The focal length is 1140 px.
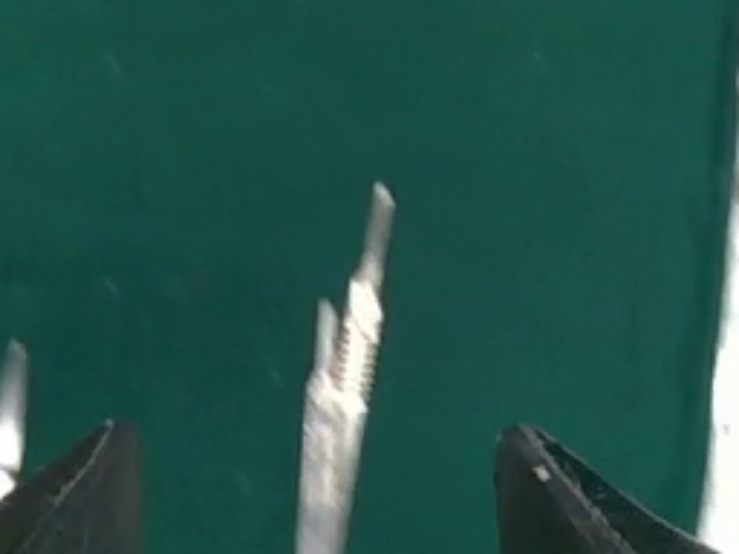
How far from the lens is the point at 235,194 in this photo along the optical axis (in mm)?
351

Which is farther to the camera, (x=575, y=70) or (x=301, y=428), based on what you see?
(x=301, y=428)

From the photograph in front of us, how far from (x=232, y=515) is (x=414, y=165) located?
12.8 centimetres

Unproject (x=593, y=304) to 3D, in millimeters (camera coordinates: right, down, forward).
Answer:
(68, 9, 348)

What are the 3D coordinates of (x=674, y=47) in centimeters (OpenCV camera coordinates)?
(8.8, -6.6, 33.3)

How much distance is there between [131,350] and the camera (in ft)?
1.187

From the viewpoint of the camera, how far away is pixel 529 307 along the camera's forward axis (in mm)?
350

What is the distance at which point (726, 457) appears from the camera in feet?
1.168

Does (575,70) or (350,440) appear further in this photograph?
(350,440)

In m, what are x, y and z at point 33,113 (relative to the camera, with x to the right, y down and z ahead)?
(-0.105, -0.051, 0.351)

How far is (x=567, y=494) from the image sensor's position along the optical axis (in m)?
0.115

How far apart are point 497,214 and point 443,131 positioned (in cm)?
3.0

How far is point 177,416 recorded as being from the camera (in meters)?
0.365

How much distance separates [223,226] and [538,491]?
0.242 metres

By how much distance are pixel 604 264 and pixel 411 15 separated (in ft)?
0.308

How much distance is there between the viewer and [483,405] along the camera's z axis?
1.171ft

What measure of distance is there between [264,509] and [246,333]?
59 millimetres

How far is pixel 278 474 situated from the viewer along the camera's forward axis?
1.199ft

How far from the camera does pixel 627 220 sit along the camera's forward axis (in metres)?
0.343

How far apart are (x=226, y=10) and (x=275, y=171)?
0.165 feet
